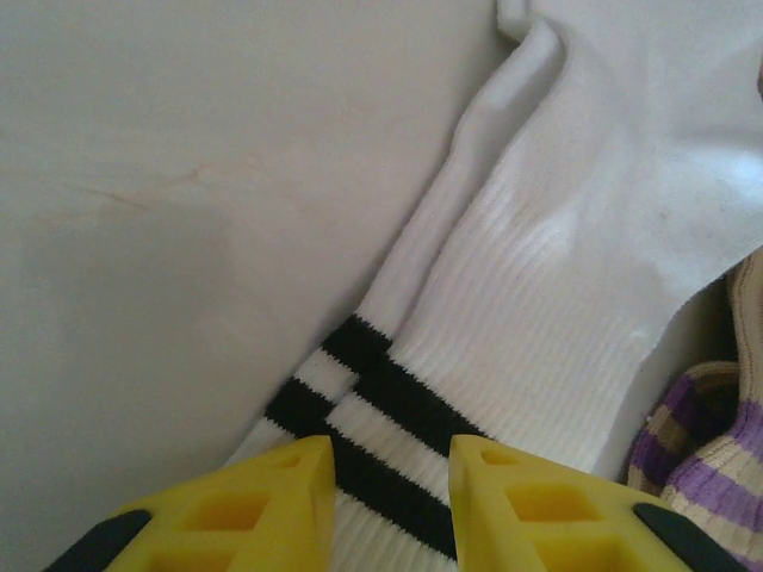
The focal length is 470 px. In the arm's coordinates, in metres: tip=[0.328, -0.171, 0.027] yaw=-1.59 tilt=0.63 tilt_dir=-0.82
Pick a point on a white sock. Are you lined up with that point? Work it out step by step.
White sock: at (515, 89)
Going straight down, the gripper lands at: (380, 452)
Error right in the image ≈ 0.035 m
Error up in the image ≈ 0.080 m
Image right, in the arm's axes = (cos(yaw), sin(yaw)) = (cos(-1.59), sin(-1.59)) = (-0.019, -1.000)
Image up, in the arm's axes = (-sin(yaw), cos(yaw)) = (1.000, -0.019)
Move = error right * image right + error up * image up = 0.035 * (-0.019, -1.000) + 0.080 * (1.000, -0.019) = (0.079, -0.037) m
Goal = tip + move = (0.328, -0.171) + (0.079, -0.037) = (0.407, -0.208) m
Distance to move = sqrt(0.079^2 + (-0.037)^2) = 0.087 m
Lined up (within 0.02 m)? 0.087 >= 0.02, so no
